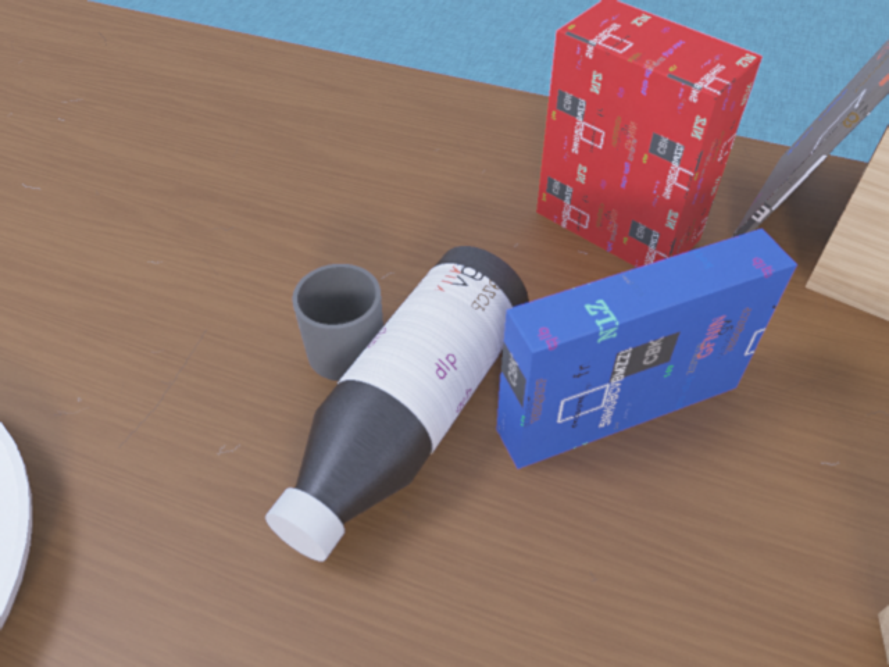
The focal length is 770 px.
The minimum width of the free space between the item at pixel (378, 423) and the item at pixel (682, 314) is 0.014 meters.
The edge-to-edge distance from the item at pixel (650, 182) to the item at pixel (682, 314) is 0.055 meters.
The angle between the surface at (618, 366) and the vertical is 0°.
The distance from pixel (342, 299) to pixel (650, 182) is 0.173 meters.
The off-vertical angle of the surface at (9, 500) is 57°.
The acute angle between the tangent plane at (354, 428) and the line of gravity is 67°.
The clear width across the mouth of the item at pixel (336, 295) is 0.038 meters.
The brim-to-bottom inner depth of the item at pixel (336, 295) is 0.041 meters.
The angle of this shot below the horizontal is 51°.
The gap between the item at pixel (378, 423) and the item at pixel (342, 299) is 0.005 meters.
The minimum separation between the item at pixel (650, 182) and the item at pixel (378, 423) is 0.084 meters.
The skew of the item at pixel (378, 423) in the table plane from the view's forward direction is 31°.
